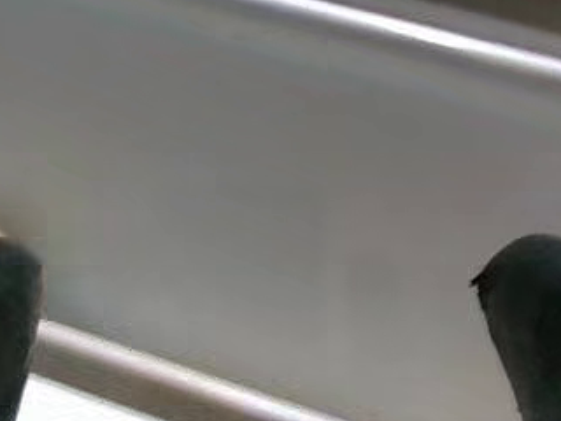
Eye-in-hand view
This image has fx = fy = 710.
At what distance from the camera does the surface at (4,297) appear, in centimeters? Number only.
8.3
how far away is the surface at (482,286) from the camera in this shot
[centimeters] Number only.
10.7
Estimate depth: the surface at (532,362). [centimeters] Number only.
9.1
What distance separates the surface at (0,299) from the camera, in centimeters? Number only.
8.2
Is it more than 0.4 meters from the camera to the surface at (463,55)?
no
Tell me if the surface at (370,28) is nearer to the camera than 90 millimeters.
no
